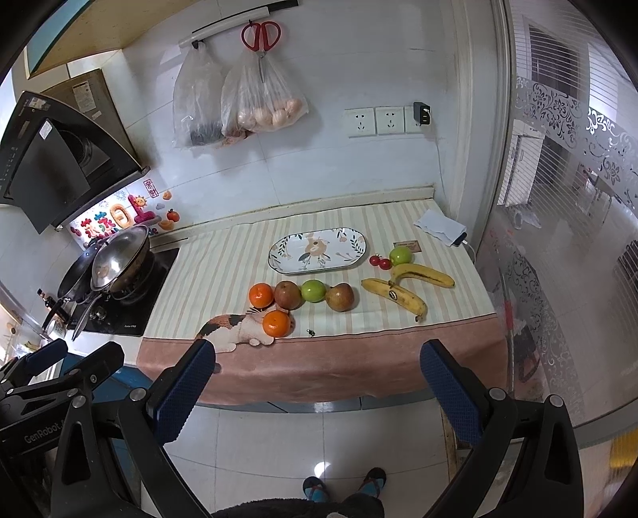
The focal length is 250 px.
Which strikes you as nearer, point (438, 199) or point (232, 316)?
point (232, 316)

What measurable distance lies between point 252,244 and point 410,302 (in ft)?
1.764

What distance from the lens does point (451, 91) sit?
495 mm

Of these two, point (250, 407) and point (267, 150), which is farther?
point (250, 407)

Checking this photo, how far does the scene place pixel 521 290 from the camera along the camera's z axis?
52.0 cm

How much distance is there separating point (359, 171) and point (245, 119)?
39.6 centimetres

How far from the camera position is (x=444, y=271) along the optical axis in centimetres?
59.0

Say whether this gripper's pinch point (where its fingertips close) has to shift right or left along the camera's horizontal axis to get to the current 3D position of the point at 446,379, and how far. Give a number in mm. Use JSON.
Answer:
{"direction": "right", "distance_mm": 52}

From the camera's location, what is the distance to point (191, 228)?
901mm

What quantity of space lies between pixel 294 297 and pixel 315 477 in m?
0.961

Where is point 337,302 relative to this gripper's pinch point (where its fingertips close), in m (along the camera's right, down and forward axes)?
(0.042, 0.032, 0.412)

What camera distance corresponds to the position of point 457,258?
0.608 metres

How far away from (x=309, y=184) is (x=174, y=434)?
0.809 m

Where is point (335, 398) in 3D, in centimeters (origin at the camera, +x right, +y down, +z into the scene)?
(4.6, 32.2, 56.3)

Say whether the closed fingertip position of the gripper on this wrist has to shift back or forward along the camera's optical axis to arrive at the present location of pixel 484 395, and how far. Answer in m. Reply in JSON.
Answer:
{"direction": "back", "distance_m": 0.063}

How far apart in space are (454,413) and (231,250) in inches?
32.36

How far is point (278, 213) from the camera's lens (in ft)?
2.844

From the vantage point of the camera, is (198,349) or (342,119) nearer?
(198,349)

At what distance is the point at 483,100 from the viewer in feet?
1.344

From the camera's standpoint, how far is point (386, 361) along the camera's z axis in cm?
47.0

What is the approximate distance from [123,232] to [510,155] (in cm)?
131.9

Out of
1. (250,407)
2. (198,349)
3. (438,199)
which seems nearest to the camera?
(198,349)

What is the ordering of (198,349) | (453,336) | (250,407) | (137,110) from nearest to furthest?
(198,349)
(453,336)
(137,110)
(250,407)

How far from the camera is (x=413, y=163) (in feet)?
2.368

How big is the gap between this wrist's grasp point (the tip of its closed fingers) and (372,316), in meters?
0.441

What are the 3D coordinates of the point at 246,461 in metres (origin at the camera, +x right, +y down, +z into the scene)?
(-0.365, 0.979, 0.947)

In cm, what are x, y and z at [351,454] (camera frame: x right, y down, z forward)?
(16.2, 87.1, 92.4)
